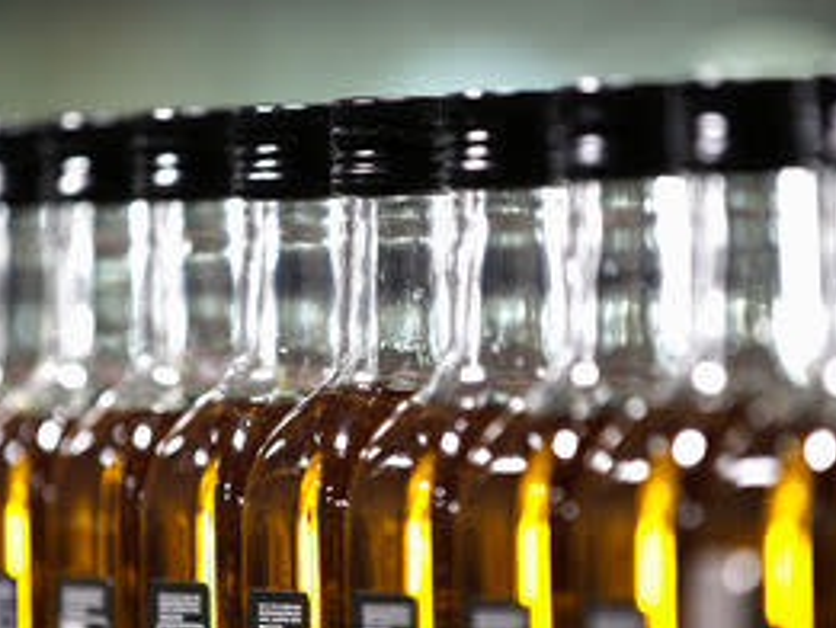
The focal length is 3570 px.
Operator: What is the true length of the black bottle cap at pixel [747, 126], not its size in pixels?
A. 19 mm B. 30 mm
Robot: B. 30 mm
